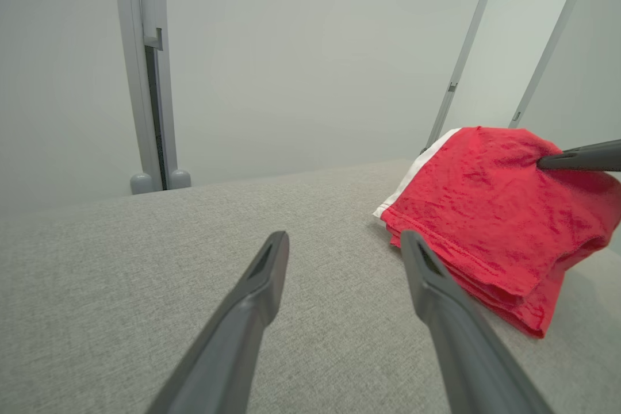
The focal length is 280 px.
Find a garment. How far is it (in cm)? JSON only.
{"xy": [489, 219], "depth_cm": 24.5}
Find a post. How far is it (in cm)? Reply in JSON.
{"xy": [150, 98], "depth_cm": 51.8}
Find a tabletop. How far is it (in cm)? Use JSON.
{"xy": [154, 259], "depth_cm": 21.0}
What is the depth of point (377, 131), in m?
0.960
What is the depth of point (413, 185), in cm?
28.5
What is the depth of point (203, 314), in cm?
17.7
